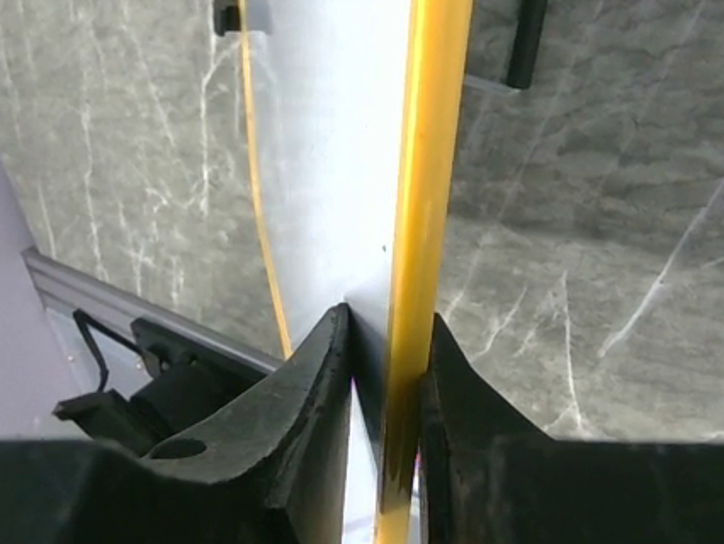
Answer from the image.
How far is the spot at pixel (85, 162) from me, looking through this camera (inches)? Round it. 22 in
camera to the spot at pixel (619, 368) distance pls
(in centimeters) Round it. 33 cm
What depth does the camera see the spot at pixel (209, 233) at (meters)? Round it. 0.50 m
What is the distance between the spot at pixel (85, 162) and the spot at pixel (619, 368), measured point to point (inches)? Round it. 18 in
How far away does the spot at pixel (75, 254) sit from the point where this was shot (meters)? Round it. 0.67 m
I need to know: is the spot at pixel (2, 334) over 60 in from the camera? no
